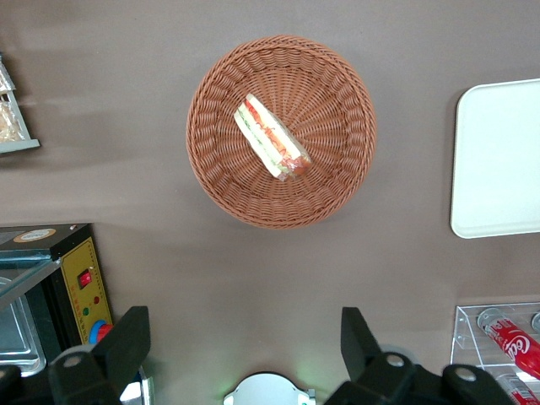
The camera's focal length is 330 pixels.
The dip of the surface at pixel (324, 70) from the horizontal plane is 64 deg.
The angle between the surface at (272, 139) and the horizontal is 42 deg.
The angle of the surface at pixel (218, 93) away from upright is 30 deg.
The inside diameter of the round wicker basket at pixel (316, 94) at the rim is 10.7in.
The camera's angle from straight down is 17 deg.
